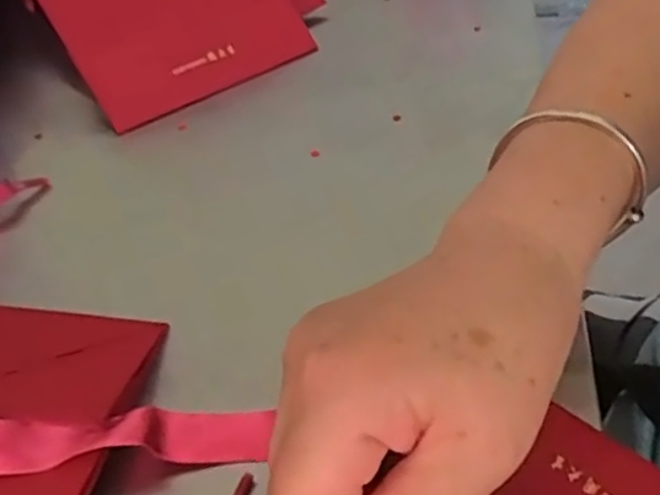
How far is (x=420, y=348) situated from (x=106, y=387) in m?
0.155

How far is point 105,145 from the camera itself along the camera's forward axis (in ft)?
1.463

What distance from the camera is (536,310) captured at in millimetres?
204

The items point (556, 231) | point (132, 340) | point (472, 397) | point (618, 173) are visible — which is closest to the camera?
point (472, 397)

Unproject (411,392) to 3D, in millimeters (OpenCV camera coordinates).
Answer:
(21, 37, 190)

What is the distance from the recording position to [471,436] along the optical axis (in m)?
0.192

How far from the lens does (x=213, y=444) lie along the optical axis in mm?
288

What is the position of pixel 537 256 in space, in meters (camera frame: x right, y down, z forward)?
(0.061, 0.003, 0.215)

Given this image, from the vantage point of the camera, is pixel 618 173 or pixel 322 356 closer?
pixel 322 356

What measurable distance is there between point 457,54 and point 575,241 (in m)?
0.282

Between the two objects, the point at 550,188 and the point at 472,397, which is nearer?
the point at 472,397

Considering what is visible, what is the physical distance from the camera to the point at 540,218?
226mm

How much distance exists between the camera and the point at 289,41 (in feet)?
1.609

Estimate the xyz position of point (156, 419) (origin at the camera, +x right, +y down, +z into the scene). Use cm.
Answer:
(-6.5, 6.5, 28.8)

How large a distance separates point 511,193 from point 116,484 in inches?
7.06

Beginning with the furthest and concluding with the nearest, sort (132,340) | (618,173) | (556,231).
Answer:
(132,340)
(618,173)
(556,231)

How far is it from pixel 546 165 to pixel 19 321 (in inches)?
9.21

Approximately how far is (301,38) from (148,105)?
0.109 meters

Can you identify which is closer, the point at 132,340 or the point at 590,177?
the point at 590,177

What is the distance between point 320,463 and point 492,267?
0.074 meters

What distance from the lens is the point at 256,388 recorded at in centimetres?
30.8

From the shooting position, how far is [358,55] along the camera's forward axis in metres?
0.491

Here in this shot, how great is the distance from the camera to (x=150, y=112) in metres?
0.456
